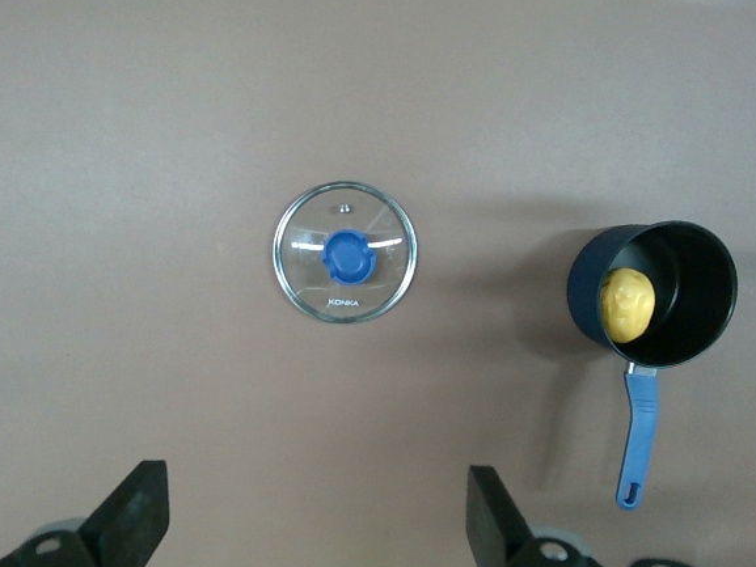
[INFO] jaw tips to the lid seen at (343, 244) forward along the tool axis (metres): 0.404
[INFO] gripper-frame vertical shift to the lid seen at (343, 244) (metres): 0.092 up
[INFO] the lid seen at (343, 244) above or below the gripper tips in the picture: above
